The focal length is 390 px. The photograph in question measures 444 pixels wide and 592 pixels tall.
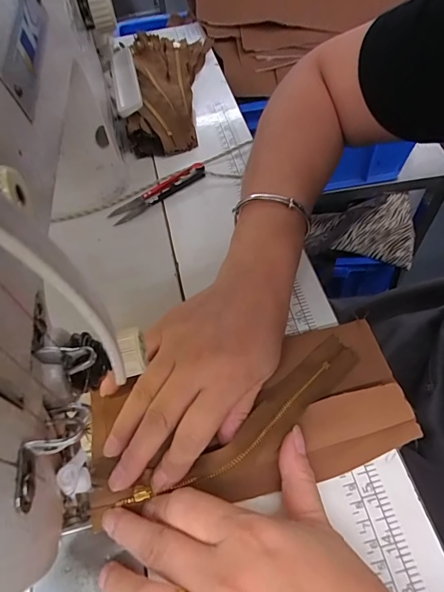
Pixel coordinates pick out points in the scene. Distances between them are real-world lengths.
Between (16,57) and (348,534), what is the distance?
29.8 cm

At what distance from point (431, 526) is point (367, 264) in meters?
0.676

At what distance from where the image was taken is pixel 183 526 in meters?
0.202

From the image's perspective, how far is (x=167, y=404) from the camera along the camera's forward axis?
24.0cm

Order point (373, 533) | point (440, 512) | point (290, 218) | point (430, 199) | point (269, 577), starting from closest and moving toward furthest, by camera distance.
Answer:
point (269, 577)
point (373, 533)
point (290, 218)
point (440, 512)
point (430, 199)

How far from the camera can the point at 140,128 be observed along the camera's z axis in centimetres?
42.1

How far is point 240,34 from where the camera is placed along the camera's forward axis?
0.579 m

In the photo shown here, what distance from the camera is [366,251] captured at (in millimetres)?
817

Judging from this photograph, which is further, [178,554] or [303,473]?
[303,473]

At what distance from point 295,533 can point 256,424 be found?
0.235ft

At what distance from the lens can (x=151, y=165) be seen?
1.406ft

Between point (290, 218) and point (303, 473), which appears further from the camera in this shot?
point (290, 218)

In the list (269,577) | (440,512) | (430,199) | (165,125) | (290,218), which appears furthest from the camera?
(430,199)

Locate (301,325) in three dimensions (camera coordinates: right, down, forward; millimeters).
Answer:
(61, 23, 305)

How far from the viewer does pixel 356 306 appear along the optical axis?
497 millimetres

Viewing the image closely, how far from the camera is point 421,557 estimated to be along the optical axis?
0.221 meters

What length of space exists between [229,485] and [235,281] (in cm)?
13.0

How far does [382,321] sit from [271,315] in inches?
11.22

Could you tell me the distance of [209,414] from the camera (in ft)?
0.760

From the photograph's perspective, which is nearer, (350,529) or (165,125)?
(350,529)

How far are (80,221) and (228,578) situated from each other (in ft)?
1.040

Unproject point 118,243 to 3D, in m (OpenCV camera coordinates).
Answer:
(-0.097, -0.049, 0.366)

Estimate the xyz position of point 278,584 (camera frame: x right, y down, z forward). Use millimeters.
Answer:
(25, 127, 174)
